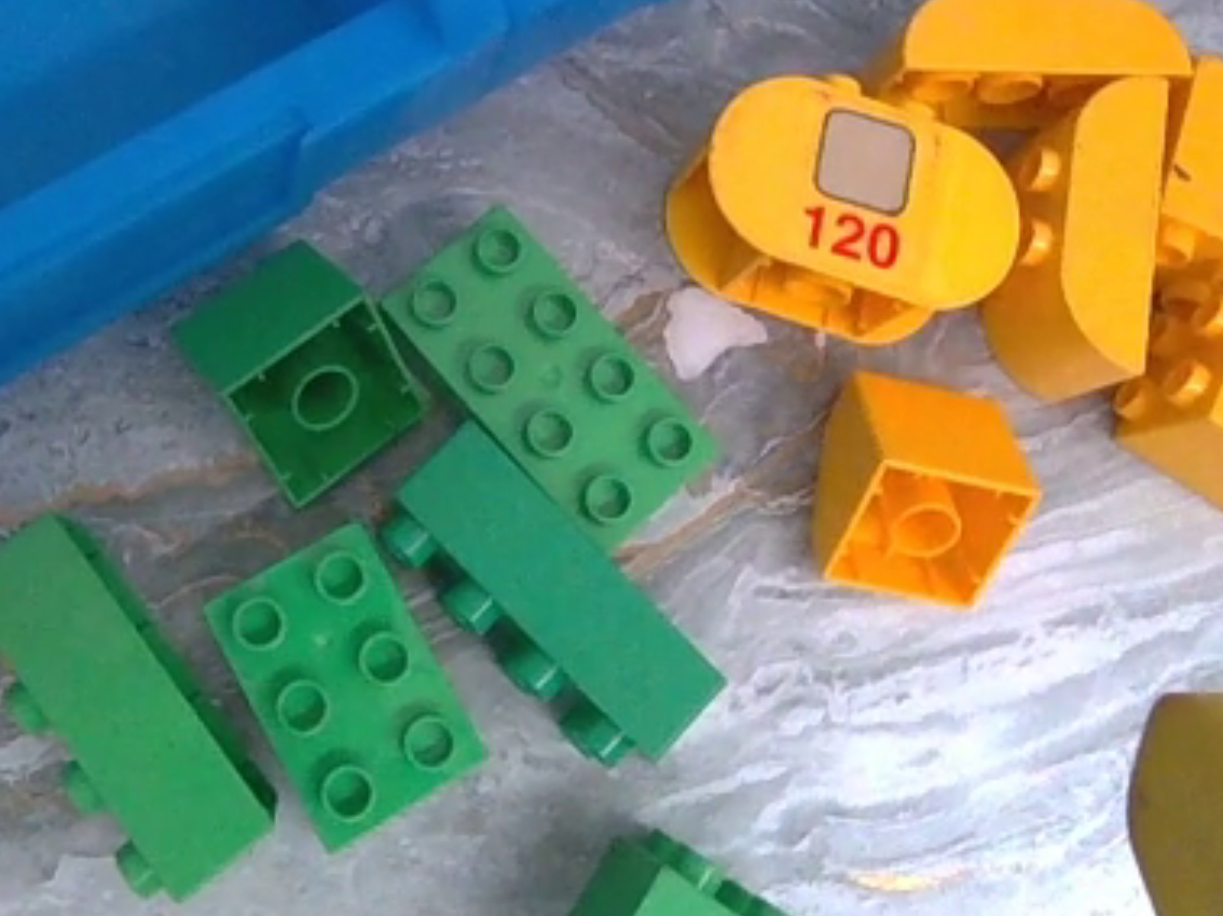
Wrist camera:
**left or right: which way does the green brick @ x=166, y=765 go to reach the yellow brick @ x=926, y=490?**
right

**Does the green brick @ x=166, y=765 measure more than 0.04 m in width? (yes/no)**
no

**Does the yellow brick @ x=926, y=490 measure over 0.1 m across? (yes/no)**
no

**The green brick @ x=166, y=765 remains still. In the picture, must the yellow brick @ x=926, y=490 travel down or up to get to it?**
down

